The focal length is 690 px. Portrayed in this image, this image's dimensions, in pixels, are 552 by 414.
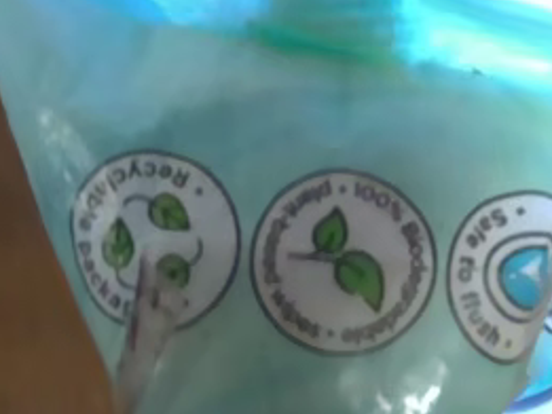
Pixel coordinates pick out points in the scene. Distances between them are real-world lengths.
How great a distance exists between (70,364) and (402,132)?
15.9 centimetres

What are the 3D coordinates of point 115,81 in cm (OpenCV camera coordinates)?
(-1.9, -1.5, 8.3)

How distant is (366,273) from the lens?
2.74 inches

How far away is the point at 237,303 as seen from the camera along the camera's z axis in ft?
0.23

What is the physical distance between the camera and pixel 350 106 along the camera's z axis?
0.252ft

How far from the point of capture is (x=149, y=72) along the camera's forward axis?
82 mm

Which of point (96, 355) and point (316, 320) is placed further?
point (96, 355)

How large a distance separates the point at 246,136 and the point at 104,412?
145 mm

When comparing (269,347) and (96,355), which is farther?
(96,355)

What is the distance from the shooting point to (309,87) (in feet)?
0.26

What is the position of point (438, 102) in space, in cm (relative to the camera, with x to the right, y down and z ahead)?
(1.8, -1.2, 7.7)

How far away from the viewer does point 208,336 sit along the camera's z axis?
0.07m

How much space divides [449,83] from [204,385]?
0.143 feet

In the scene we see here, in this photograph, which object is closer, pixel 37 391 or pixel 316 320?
pixel 316 320

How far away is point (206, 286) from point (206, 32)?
0.107 ft

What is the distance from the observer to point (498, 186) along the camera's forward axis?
0.07 meters

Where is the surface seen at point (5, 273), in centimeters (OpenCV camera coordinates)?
(-8.8, 2.2, 22.2)

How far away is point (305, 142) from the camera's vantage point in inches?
2.94

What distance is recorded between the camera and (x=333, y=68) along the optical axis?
0.08m
